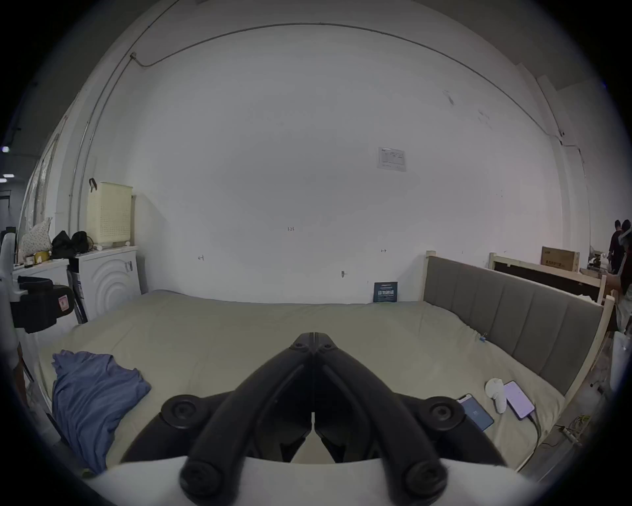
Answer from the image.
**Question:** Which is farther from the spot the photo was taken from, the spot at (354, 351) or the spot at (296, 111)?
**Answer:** the spot at (296, 111)

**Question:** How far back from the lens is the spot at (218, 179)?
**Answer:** 108.9 cm

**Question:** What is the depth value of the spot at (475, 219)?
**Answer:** 120.1 cm

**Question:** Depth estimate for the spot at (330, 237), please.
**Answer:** 117.0 cm

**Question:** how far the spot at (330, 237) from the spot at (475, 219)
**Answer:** 129.0 cm

